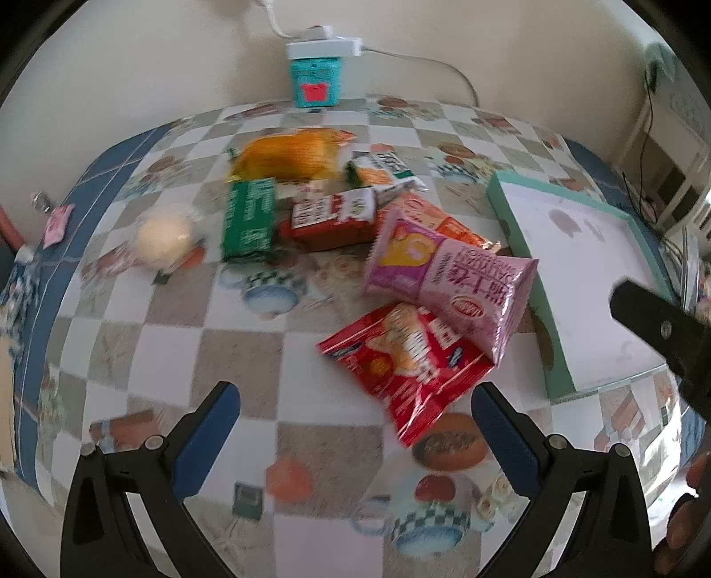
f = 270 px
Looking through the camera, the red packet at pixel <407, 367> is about 5.5 in away.
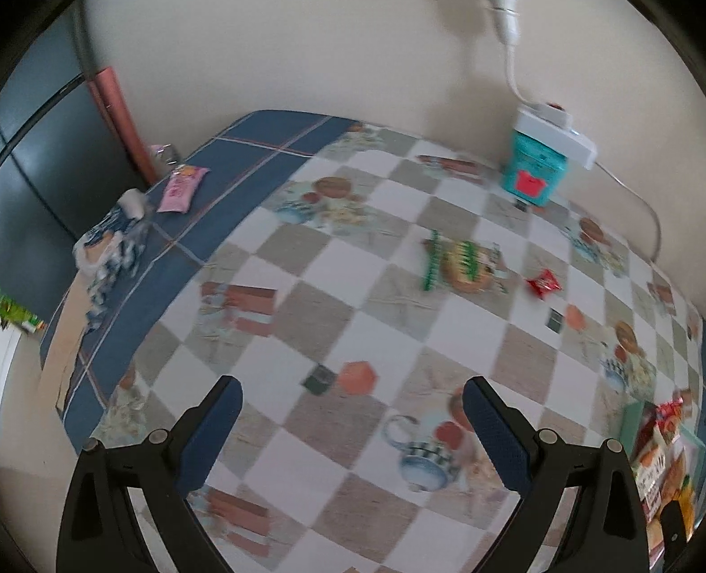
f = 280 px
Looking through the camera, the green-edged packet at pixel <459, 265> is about 9.7 in away.
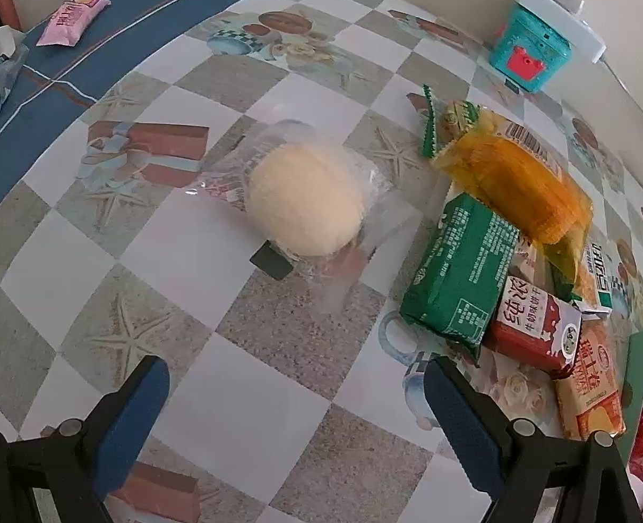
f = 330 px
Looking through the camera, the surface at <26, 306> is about 5.1 in away.
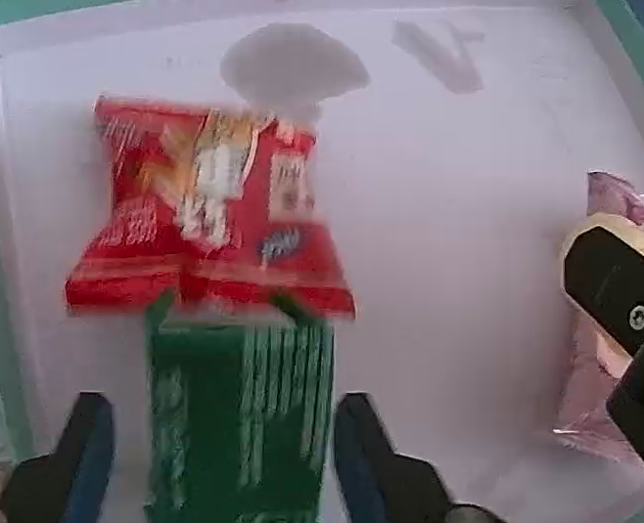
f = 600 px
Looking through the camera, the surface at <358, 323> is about 7.8 in away.
